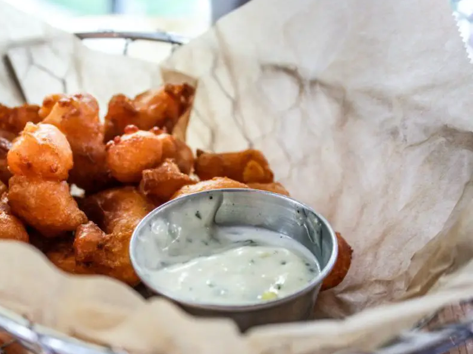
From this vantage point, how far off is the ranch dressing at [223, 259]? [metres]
~0.280 m

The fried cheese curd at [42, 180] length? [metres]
~0.039 m

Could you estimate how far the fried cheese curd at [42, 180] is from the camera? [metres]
~0.310 m

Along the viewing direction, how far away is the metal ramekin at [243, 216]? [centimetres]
~30.5 cm

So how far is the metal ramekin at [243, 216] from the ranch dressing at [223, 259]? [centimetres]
~2.9 cm

